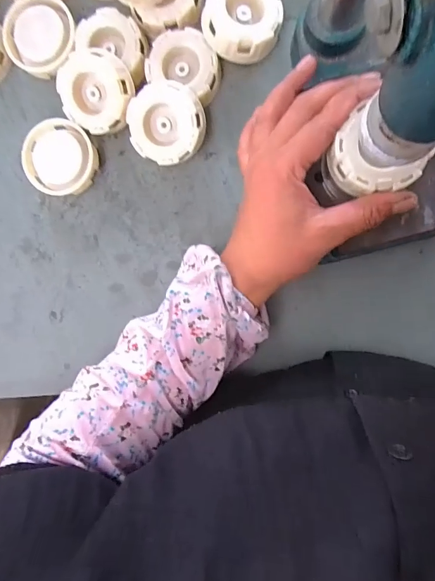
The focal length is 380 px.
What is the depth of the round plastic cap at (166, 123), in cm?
31.9
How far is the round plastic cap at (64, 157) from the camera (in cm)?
33.9
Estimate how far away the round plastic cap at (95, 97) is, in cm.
32.1
